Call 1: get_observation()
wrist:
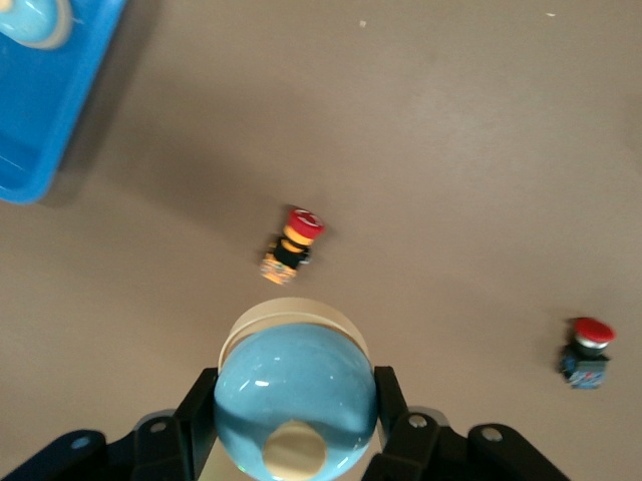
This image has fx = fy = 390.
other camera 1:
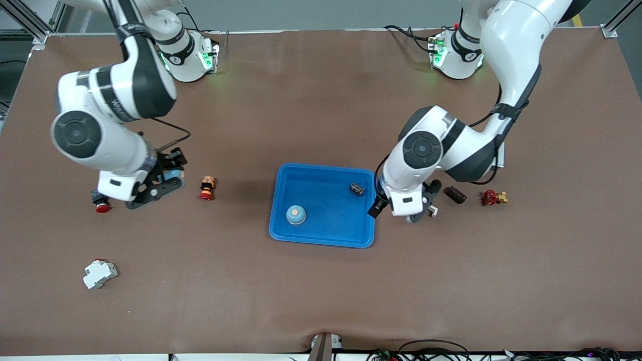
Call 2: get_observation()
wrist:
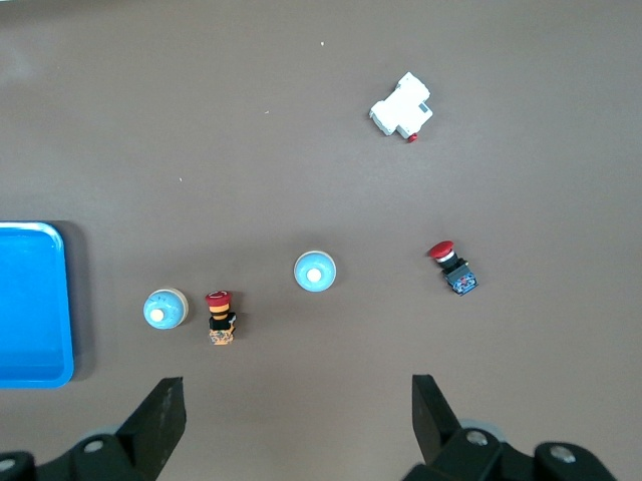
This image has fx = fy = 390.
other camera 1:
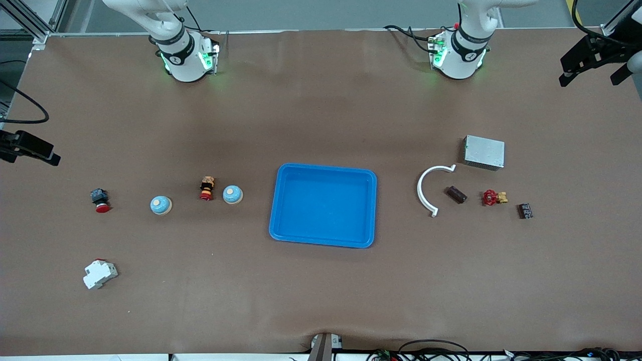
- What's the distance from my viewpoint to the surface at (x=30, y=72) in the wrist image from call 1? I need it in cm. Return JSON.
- {"answer_cm": 36.4}
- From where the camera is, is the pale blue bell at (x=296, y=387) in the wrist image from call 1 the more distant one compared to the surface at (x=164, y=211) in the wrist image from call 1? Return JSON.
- {"answer": false}
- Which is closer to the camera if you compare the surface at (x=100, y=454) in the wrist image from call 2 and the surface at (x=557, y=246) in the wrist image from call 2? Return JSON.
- {"answer": "surface at (x=100, y=454) in the wrist image from call 2"}
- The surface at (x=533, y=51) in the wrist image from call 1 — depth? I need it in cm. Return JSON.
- {"answer_cm": 35.1}
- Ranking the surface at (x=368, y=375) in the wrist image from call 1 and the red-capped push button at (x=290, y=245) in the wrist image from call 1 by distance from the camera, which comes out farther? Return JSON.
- {"answer": "red-capped push button at (x=290, y=245) in the wrist image from call 1"}
